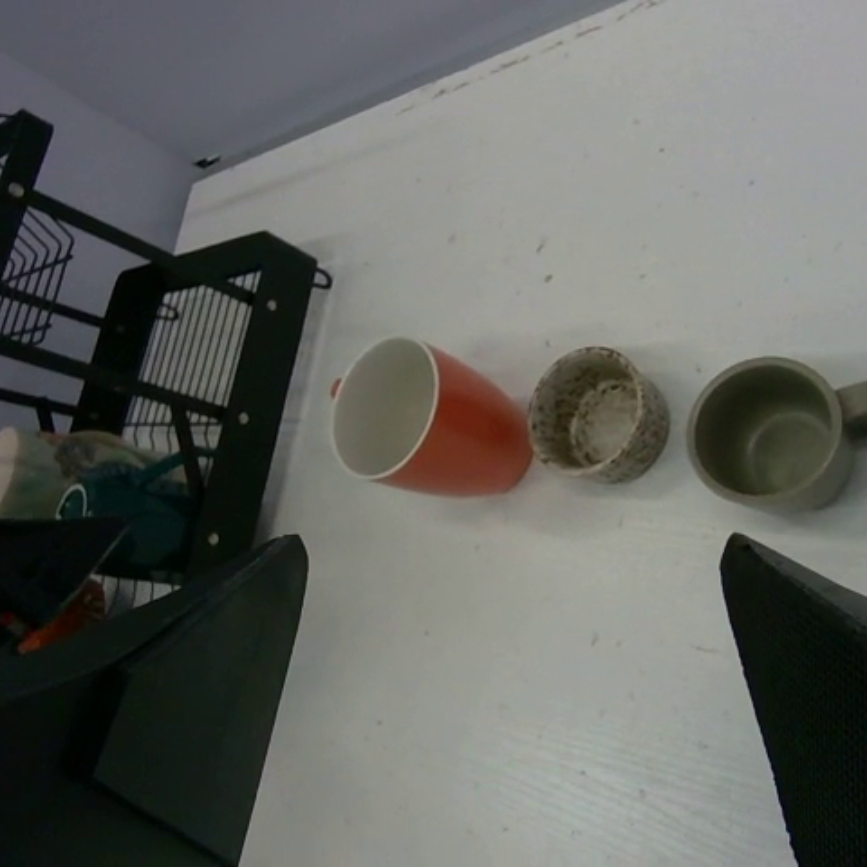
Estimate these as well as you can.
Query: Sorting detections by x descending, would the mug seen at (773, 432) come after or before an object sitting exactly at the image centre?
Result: before
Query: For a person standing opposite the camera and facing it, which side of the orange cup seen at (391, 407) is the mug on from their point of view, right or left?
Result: left
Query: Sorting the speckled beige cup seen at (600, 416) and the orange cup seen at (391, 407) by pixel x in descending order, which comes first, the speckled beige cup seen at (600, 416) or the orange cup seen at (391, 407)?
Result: the speckled beige cup
